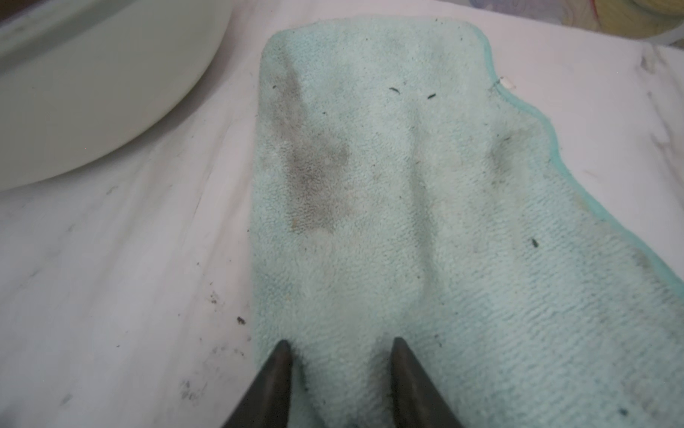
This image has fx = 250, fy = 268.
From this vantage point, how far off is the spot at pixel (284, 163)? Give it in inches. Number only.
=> 5.3
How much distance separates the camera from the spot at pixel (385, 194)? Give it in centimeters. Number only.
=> 12.2
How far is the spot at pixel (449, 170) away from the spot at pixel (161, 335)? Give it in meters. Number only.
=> 0.153
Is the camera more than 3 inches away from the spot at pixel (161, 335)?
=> yes
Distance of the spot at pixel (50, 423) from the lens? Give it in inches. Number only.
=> 4.2
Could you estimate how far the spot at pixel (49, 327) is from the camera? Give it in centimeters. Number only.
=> 12.4
